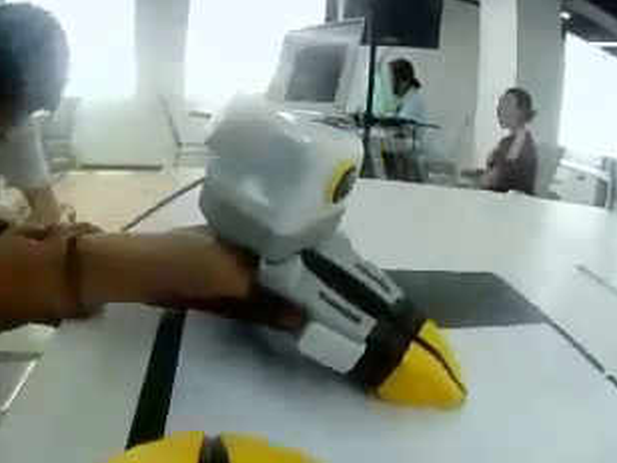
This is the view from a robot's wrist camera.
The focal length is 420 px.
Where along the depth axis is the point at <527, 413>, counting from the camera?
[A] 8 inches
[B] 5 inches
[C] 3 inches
[A]
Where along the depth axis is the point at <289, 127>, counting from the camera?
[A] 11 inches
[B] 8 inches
[B]
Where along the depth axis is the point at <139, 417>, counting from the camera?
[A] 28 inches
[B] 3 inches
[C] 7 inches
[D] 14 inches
[C]
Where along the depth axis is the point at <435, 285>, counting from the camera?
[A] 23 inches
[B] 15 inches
[B]
